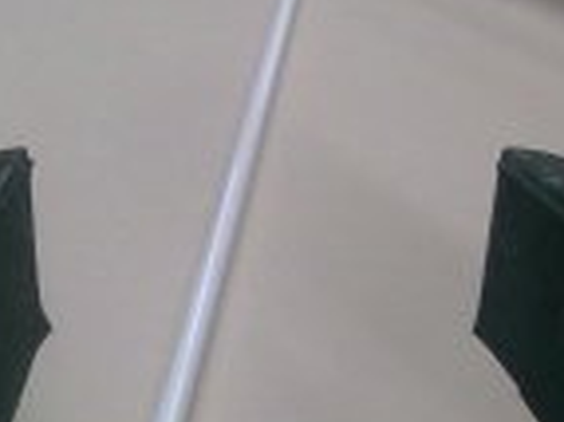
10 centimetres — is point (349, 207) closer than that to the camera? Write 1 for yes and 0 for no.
0
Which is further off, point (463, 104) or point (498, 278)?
point (463, 104)
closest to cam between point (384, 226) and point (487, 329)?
point (487, 329)
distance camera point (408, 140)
19.5 centimetres
